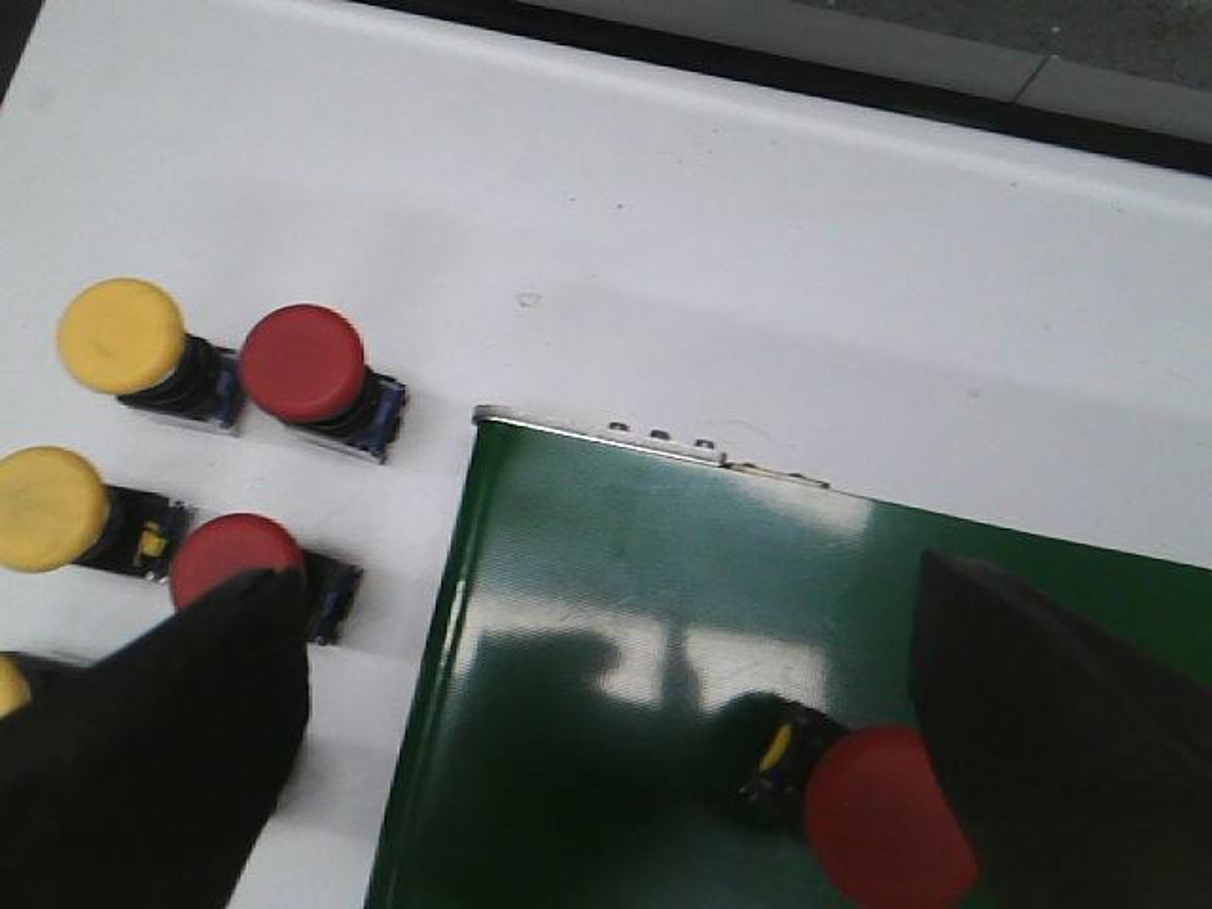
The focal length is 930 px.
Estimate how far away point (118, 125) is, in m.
0.385
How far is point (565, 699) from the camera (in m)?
0.269
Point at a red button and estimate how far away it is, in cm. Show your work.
Position in the image: (300, 358)
Edge pixels: (241, 363), (364, 363)
Apparent size = 364 − 241 = 123 px
Real size ≈ 3.7 cm
Depth = focal length × real size / apparent size = 930 × 3.7 / 123 = 28.0 cm
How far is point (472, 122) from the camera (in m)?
0.391
